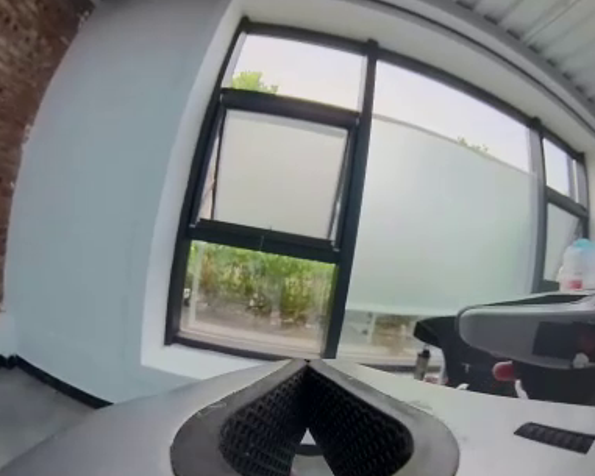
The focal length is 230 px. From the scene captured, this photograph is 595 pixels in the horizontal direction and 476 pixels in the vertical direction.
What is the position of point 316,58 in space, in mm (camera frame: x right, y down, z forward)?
(121, -1224, 1392)

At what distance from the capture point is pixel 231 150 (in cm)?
138.7

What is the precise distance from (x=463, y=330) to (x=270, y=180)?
1.349m

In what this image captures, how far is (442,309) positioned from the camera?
1.368 metres

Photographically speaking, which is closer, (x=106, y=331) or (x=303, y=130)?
(x=106, y=331)

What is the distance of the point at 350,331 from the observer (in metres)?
1.330

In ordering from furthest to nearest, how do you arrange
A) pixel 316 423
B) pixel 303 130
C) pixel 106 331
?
pixel 303 130, pixel 106 331, pixel 316 423

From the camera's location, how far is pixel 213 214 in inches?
53.52

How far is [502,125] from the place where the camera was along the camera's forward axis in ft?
4.819

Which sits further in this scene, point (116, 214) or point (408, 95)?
point (408, 95)

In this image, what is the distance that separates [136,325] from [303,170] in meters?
1.202

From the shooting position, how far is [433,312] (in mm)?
1363

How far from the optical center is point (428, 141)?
1.408m

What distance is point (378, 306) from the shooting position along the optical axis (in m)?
1.345

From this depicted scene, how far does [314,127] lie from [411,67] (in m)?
0.891

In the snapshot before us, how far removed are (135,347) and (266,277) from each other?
76.4 centimetres

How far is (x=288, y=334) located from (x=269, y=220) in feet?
2.231

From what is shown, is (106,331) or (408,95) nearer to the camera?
(106,331)

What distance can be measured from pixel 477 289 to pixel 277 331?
1383 millimetres

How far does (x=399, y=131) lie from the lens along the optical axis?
1.394 meters

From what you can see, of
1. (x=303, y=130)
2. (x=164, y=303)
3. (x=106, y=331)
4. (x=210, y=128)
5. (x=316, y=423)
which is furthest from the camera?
(x=303, y=130)

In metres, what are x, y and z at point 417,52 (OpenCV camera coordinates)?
(0.844, -1.332, 1.326)

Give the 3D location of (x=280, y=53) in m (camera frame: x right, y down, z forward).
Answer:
(-0.122, -1.257, 1.384)
